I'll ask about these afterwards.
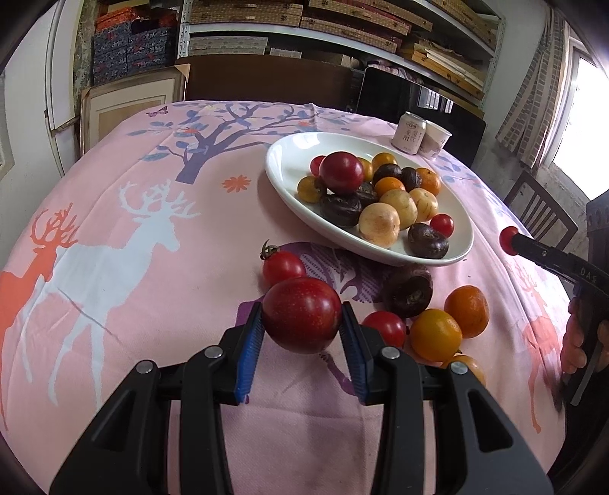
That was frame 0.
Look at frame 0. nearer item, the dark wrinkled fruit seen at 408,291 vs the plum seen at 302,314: the plum
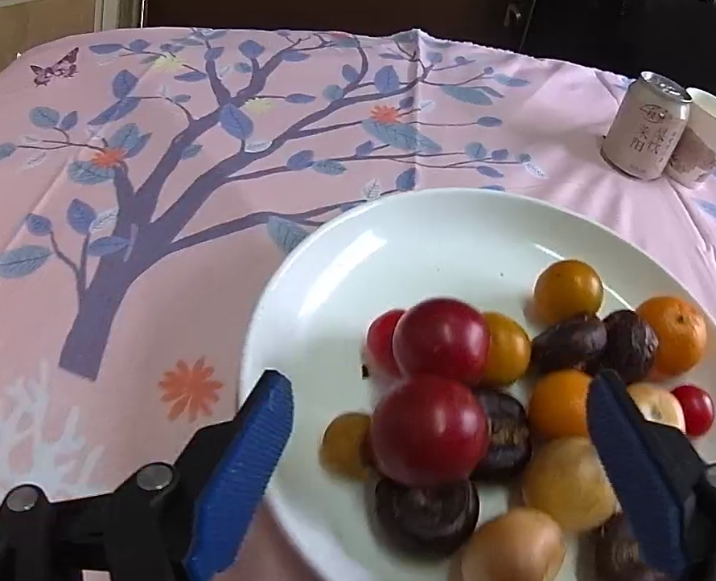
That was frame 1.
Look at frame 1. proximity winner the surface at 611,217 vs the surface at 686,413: the surface at 686,413
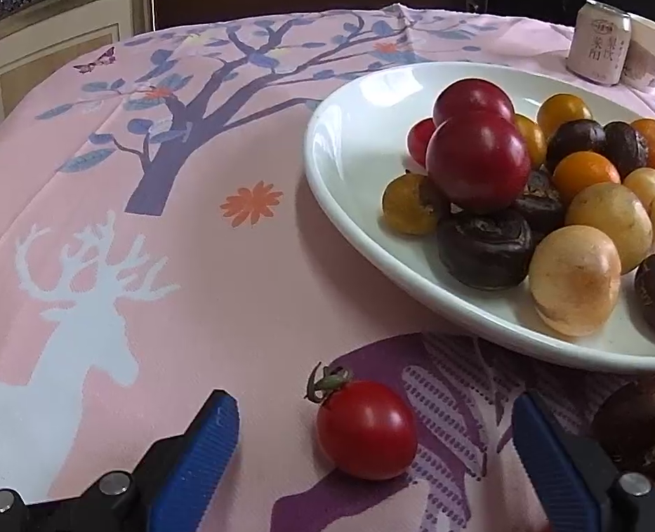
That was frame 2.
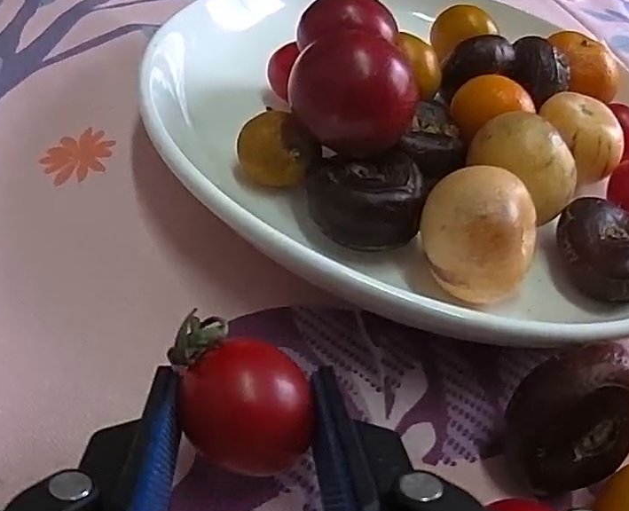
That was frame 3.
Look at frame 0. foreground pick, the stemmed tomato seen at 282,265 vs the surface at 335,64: the stemmed tomato seen at 282,265
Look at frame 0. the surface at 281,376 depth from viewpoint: 0.125 m
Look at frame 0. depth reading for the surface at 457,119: 1.056 m
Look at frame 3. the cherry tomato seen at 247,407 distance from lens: 0.105 m
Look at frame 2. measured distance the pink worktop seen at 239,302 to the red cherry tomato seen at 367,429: 0.084 m
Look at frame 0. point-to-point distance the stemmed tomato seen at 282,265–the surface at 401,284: 0.083 m
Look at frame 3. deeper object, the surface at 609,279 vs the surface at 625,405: the surface at 609,279
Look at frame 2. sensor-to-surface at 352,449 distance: 0.111 m
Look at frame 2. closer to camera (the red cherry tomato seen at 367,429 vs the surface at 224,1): the red cherry tomato seen at 367,429
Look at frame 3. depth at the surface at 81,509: 0.071 m
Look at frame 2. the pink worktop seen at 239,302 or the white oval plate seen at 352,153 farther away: the white oval plate
